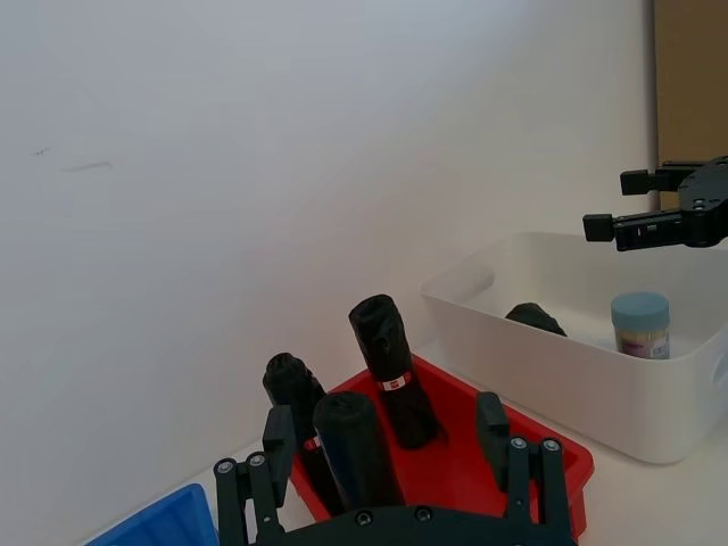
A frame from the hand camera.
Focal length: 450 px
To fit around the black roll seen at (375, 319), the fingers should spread 1.5 inches.
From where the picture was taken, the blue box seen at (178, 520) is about 15.2 inches away.
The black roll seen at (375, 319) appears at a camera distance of 15.5 inches.
